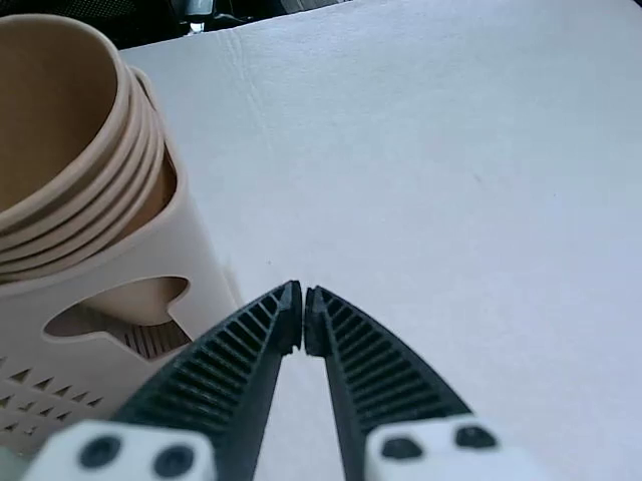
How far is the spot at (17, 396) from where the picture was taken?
17.6 cm
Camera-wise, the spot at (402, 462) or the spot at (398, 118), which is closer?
The spot at (402, 462)
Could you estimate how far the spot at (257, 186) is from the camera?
33.3 cm
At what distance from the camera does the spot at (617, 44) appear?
39.8 cm
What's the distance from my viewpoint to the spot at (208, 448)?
7.5 cm
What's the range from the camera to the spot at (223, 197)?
33.0 cm
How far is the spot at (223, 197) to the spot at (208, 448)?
26.6 cm
